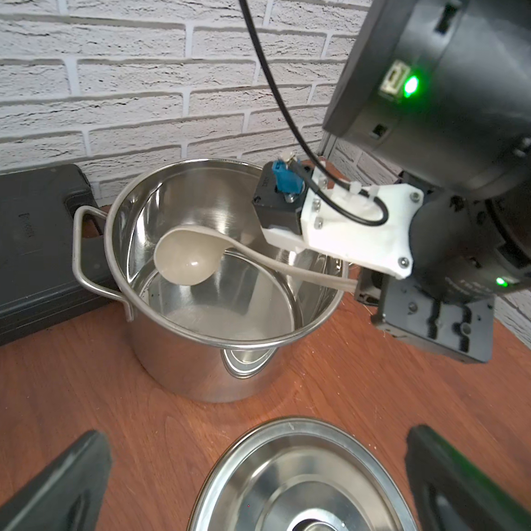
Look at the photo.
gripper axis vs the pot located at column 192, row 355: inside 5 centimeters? nope
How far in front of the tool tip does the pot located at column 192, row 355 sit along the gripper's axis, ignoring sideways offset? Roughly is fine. 16 centimeters
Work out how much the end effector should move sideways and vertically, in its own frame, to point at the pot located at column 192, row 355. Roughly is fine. left by 6 centimeters and down by 12 centimeters
